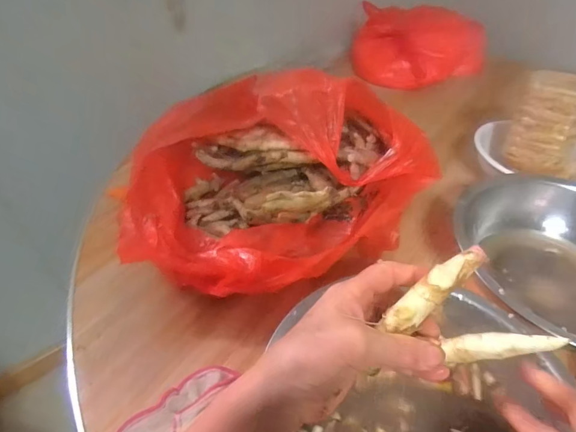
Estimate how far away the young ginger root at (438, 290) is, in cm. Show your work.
Opposite edges: (387, 332), (479, 246)
Actual span ≈ 9.0 cm
Apparent span = sqrt((479 - 387)^2 + (332 - 246)^2) = 126 px
Focal length ≈ 370 px
Depth = focal length * actual span / apparent span = 370 * 9.0 / 126 = 26.4 cm
